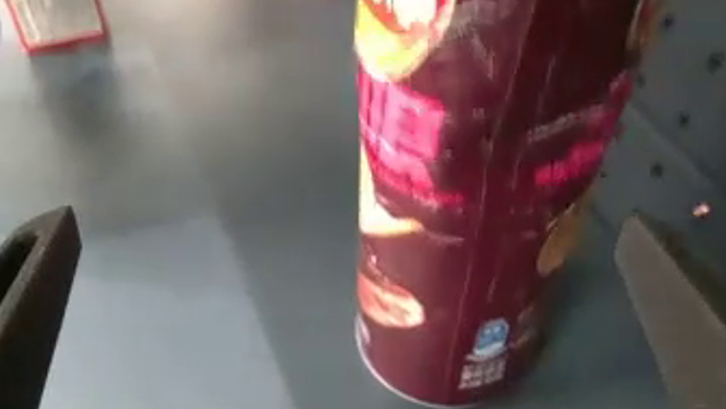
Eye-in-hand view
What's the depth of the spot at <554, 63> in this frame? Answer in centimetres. 15.2 centimetres.
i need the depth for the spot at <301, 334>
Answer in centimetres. 28.4 centimetres.
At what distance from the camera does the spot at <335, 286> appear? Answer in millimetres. 301 millimetres.
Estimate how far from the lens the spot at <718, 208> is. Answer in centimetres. 26.3 centimetres.
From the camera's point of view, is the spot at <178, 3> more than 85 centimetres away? No.
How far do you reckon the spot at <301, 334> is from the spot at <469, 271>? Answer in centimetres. 10.6 centimetres.
